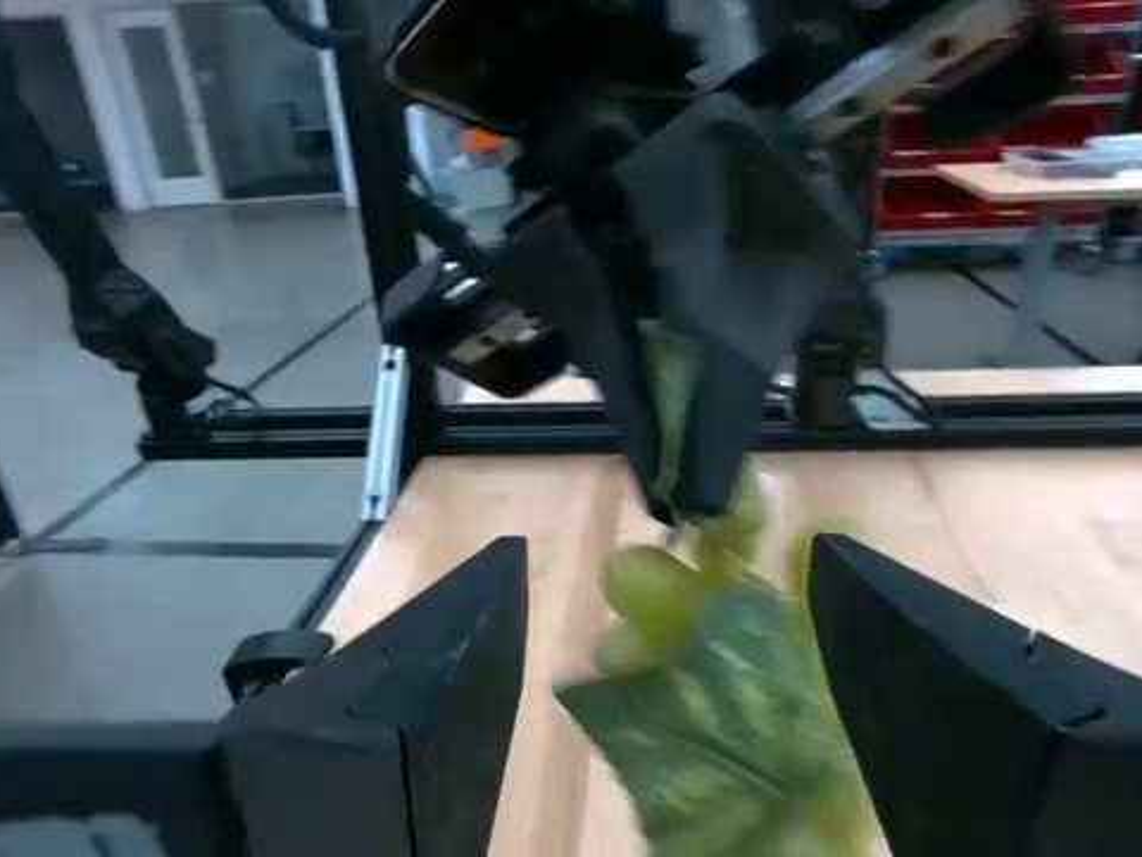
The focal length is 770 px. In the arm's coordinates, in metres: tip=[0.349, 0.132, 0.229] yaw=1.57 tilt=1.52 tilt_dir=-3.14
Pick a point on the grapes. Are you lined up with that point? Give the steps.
Grapes: at (662, 596)
Going straight down, the gripper lands at: (682, 832)
Gap right in the picture ≈ 0.000 m
Gap up in the picture ≈ 0.028 m
Picture right, in the arm's axes = (cos(yaw), sin(yaw)) = (cos(1.57), sin(1.57)) = (0.001, 1.000)
Picture up, in the arm's axes = (-sin(yaw), cos(yaw)) = (-1.000, 0.001)
Move = gap right * picture right + gap up * picture up = 0.000 * (0.001, 1.000) + 0.028 * (-1.000, 0.001) = (-0.028, 0.000) m
New position = tip + move = (0.349, 0.132) + (-0.028, 0.000) = (0.321, 0.132) m
Distance to move = sqrt((-0.028)^2 + 0.000^2) = 0.028 m
Lined up (within 0.02 m)? 0.028 >= 0.02, so no
